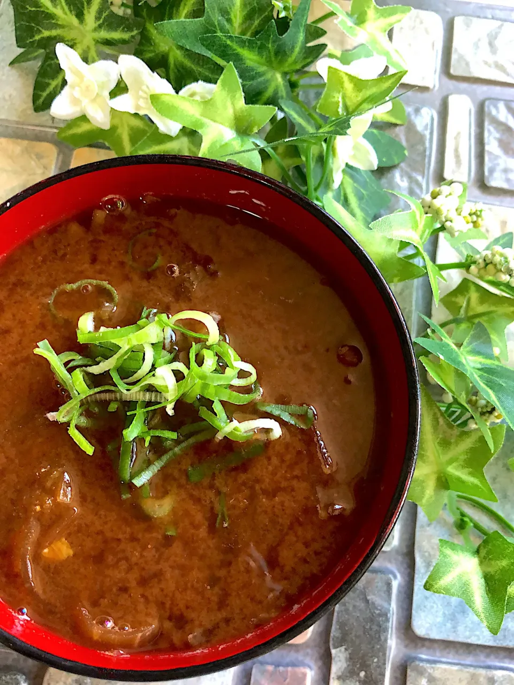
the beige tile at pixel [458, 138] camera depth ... 12.0 inches
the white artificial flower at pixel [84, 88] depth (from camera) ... 10.9 inches
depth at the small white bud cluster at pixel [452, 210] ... 10.4 inches
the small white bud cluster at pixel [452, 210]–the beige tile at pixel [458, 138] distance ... 2.0 inches
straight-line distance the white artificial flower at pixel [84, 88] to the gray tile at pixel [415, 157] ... 4.3 inches
